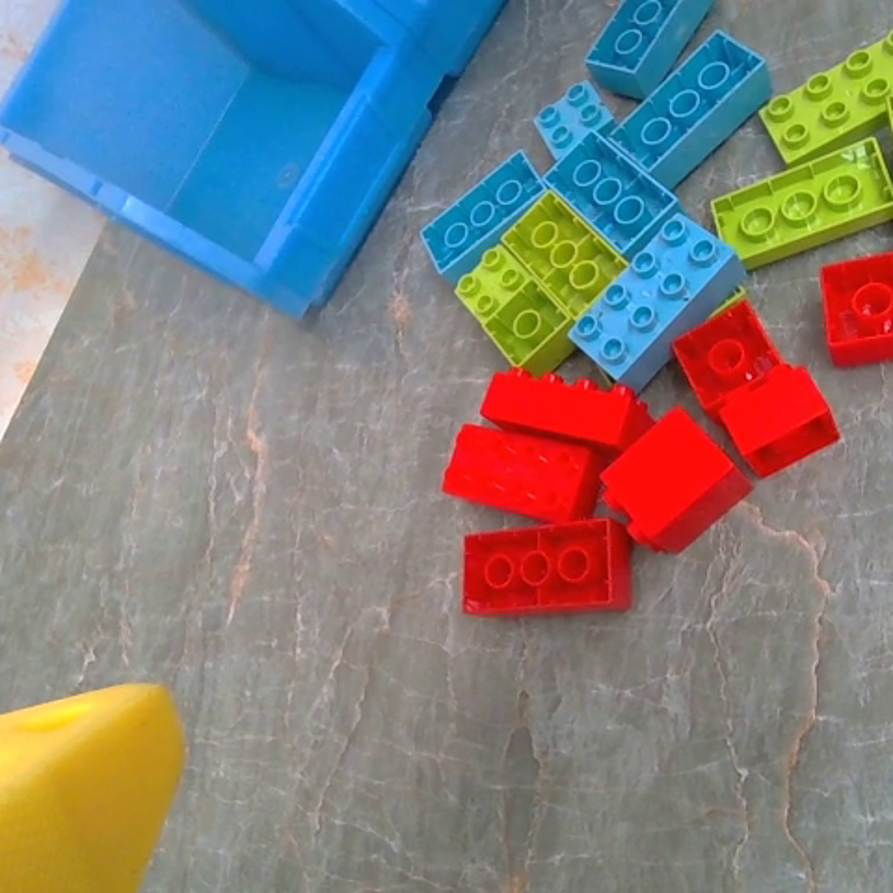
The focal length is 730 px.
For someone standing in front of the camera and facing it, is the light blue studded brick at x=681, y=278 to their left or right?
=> left
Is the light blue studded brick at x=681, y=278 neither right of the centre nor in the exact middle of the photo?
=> no
